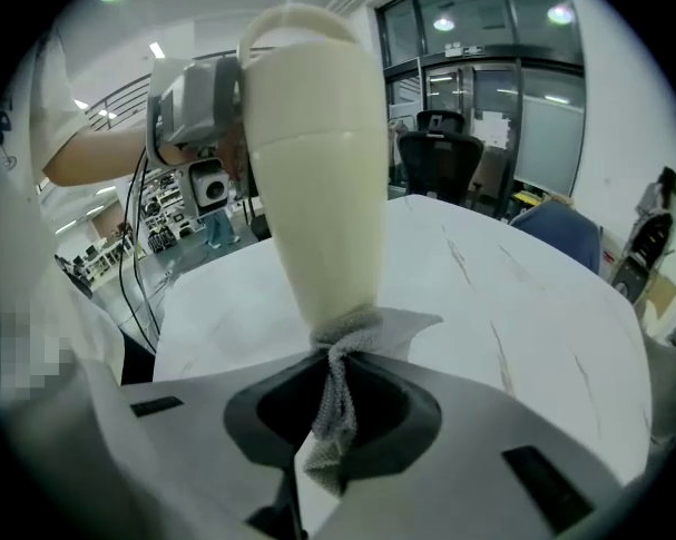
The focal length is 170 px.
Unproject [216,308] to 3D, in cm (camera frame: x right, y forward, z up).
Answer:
(-16.4, 19.6, -5.3)

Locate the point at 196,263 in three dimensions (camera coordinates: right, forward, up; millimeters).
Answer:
(-1968, 1938, 94)

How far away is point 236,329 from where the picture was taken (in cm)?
17.0

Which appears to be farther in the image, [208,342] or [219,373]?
[208,342]

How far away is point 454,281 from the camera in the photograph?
0.193 meters

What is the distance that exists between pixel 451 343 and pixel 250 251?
347 millimetres

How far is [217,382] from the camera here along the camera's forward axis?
118 mm

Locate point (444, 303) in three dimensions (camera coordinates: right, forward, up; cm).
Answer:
(12.1, 16.9, -3.8)

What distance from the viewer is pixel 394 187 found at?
3.534 meters

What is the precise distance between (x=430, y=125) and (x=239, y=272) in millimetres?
1108

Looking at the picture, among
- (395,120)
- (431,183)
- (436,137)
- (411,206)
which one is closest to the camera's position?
(411,206)

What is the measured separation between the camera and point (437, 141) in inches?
27.92

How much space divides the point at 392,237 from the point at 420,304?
0.510 ft

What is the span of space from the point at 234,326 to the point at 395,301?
189 millimetres

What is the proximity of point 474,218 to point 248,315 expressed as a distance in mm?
504

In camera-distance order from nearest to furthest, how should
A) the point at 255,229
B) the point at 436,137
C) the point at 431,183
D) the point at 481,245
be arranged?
1. the point at 481,245
2. the point at 436,137
3. the point at 431,183
4. the point at 255,229

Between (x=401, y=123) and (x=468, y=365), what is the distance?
12.187 feet

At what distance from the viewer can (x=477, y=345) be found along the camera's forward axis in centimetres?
12.4

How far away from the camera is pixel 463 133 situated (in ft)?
2.115

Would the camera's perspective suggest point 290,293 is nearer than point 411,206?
Yes

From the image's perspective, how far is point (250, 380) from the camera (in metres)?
0.131

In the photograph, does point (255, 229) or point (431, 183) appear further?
point (255, 229)

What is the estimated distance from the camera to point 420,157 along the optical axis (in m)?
0.847
